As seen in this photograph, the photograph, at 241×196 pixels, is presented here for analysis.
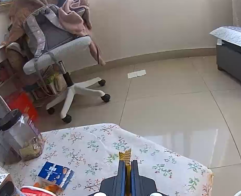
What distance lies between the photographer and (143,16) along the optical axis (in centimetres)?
147.1

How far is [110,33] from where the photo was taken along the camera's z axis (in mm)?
1624

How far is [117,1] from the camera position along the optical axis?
1.426 meters

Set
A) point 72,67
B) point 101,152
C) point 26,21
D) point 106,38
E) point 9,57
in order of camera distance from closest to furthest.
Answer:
1. point 101,152
2. point 26,21
3. point 9,57
4. point 106,38
5. point 72,67

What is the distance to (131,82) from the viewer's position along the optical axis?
1.350 m

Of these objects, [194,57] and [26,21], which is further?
[194,57]

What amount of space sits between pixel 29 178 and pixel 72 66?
1.670 m

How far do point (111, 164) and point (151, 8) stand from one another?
5.014 feet

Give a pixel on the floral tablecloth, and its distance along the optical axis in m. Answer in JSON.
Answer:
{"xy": [87, 146], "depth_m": 0.439}

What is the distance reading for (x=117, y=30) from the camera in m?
1.597

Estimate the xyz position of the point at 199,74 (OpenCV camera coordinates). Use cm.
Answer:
(63.8, -21.6, 118.9)

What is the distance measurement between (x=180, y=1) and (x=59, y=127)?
156.9cm

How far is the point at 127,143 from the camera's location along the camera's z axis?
433 millimetres

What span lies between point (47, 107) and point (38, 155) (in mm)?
899

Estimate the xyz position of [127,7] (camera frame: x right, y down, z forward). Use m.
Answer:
(0.053, -0.926, 1.448)

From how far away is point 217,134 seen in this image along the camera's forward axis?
2.112 ft

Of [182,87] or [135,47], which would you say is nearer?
[182,87]

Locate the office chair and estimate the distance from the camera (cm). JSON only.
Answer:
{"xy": [56, 55], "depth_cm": 87.8}

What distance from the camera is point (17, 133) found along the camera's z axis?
42.0 centimetres
